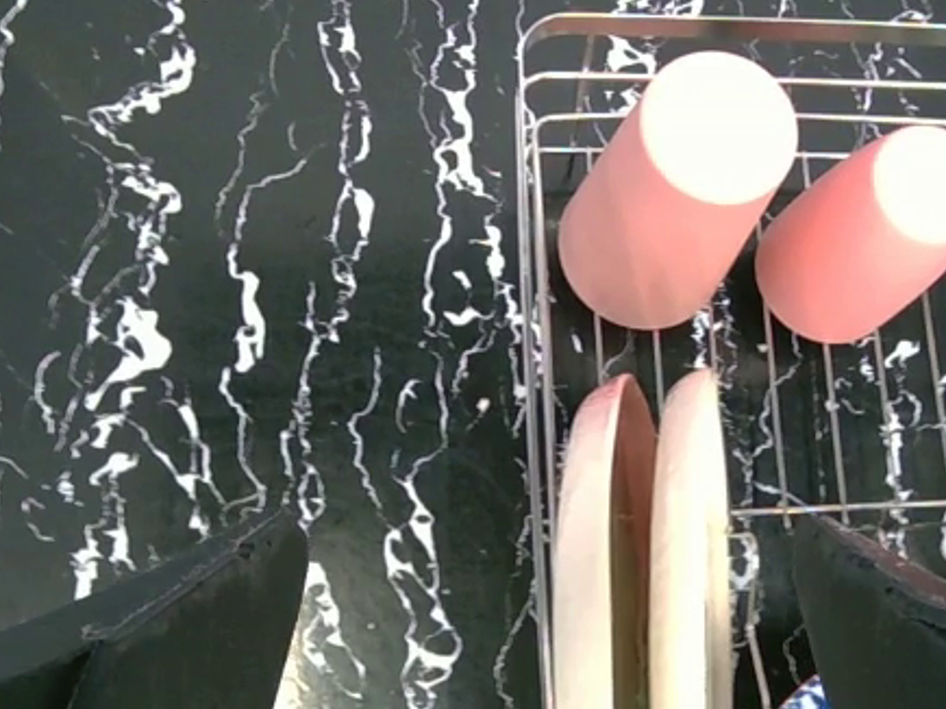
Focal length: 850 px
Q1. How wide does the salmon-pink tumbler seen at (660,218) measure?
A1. About 6.6 cm across.

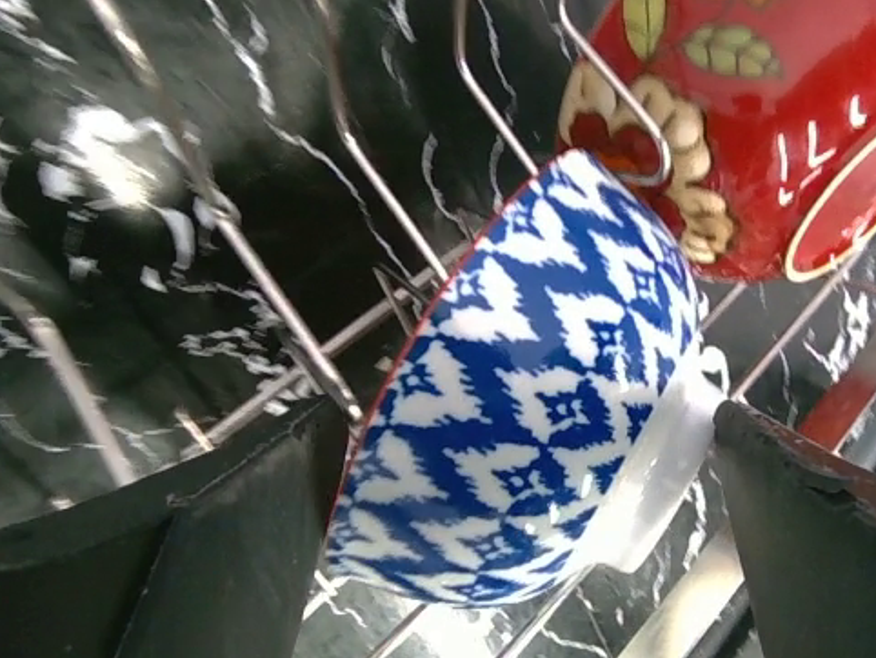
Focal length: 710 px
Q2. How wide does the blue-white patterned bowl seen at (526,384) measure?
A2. About 4.7 cm across.

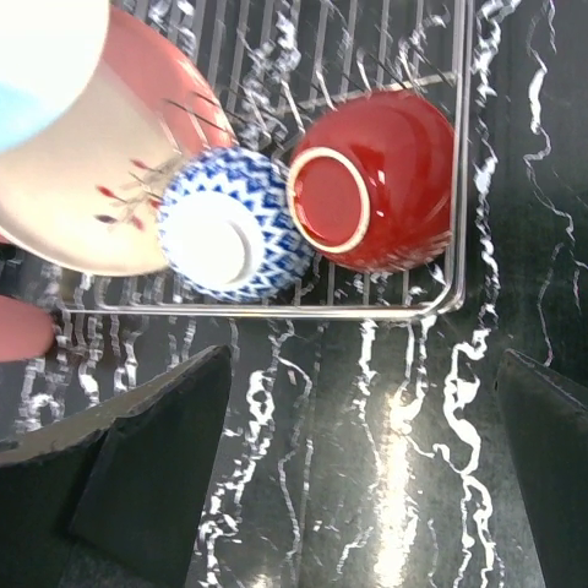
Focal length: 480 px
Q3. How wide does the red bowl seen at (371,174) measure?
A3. About 9.4 cm across.

